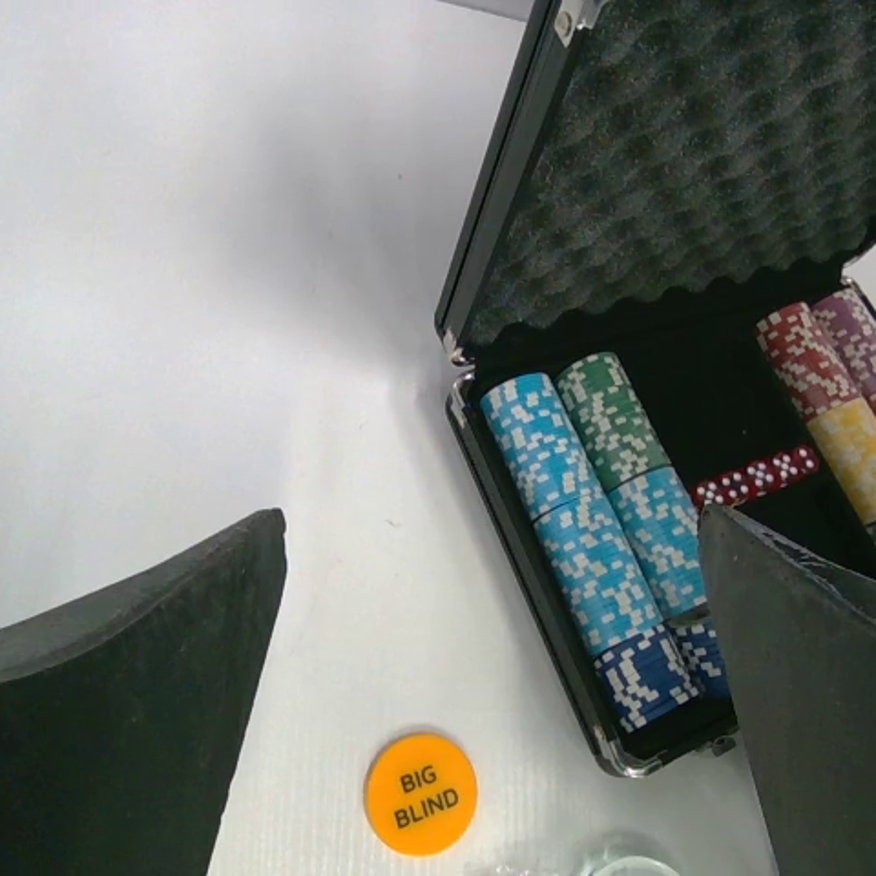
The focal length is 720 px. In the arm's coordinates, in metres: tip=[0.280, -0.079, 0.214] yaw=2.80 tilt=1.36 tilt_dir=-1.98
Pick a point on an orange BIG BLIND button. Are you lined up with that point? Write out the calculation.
Orange BIG BLIND button: at (422, 791)
Spot straight below the gripper: (381, 677)
Offset right in the image ≈ 0.021 m
Offset up in the image ≈ -0.048 m
Image right, in the arm's axes = (cos(yaw), sin(yaw)) = (cos(2.80), sin(2.80)) = (-0.942, 0.335)
Image up, in the arm's axes = (-sin(yaw), cos(yaw)) = (-0.335, -0.942)
Move = offset right × image right + offset up × image up = 0.021 × (-0.942, 0.335) + (-0.048) × (-0.335, -0.942) = (-0.004, 0.052) m
Target = tip + move = (0.280, -0.079) + (-0.004, 0.052) = (0.276, -0.027) m
Length of the move = √((-0.004)² + 0.052²) = 0.052 m
Lined up (within 0.02 m)? 0.052 ≥ 0.02, so no
